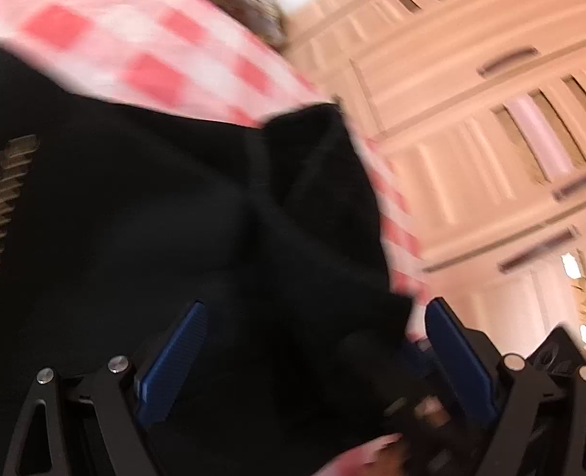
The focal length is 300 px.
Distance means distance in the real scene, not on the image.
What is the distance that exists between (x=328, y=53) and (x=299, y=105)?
2.911 ft

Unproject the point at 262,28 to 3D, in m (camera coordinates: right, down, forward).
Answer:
(-0.166, -0.996, 1.153)

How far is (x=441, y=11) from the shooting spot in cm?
74.5

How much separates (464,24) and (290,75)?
0.770m

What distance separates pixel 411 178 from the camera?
0.738 meters

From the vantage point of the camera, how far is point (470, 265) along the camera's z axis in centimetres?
59.1

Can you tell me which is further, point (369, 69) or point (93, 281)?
point (369, 69)

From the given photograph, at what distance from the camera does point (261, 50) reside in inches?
15.28

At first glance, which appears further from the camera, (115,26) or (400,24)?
(400,24)

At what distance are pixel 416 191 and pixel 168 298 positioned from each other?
700 millimetres

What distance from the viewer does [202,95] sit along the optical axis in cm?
25.8

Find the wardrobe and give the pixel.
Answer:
[534, 124]

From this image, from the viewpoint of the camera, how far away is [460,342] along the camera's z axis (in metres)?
0.080

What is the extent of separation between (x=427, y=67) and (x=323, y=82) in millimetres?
434

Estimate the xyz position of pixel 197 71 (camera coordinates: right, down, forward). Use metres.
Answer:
(-0.103, -0.170, 0.261)

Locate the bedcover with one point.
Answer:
(94, 18)

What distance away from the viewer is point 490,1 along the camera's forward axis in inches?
23.94

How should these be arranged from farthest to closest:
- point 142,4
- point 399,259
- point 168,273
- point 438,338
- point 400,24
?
point 400,24
point 399,259
point 142,4
point 168,273
point 438,338

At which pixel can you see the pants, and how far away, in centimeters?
(127, 220), 15.5 centimeters

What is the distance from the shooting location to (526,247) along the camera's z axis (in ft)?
1.659
